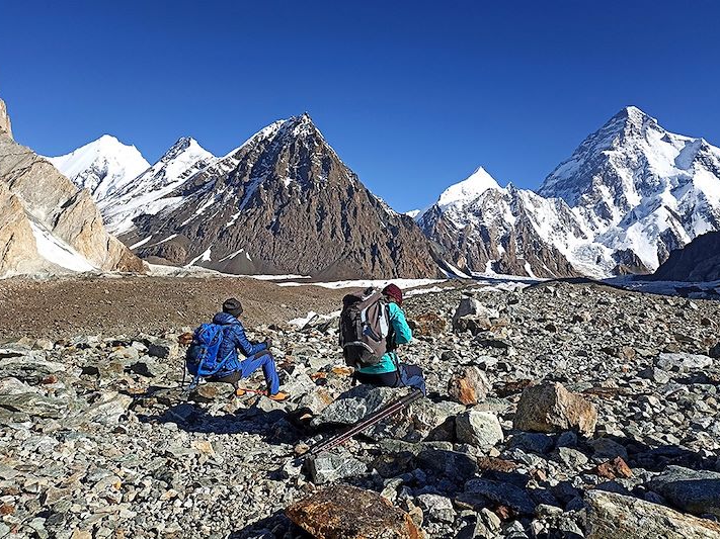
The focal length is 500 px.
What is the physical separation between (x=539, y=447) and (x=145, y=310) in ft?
95.0

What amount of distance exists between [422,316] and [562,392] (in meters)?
11.0

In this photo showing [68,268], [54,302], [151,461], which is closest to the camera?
[151,461]

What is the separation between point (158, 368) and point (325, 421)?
20.0ft

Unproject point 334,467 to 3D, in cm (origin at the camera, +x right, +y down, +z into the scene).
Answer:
(-27, 216, 542)

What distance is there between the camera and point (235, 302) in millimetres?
8814

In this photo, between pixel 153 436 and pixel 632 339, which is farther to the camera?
pixel 632 339

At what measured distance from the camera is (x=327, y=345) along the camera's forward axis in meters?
14.2

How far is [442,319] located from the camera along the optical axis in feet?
54.4

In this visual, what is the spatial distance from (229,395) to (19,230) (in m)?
50.4

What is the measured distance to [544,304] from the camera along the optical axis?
21.2 m

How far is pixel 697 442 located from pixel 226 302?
7195mm

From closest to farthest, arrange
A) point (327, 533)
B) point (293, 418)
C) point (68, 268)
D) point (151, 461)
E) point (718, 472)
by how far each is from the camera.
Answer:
point (327, 533), point (718, 472), point (151, 461), point (293, 418), point (68, 268)

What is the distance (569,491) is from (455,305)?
651 inches

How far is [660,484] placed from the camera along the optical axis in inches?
172

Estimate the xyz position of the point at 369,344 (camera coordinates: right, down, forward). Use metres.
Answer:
(0.12, 0.99, 6.55)

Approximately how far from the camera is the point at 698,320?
61.4 ft

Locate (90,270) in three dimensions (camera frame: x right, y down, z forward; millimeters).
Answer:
(-30797, 138, 58025)

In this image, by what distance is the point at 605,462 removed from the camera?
5.26 m

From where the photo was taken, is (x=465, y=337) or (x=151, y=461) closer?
(x=151, y=461)

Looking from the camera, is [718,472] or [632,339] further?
[632,339]

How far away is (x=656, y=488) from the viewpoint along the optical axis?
4.37 m

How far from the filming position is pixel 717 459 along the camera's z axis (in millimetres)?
5287
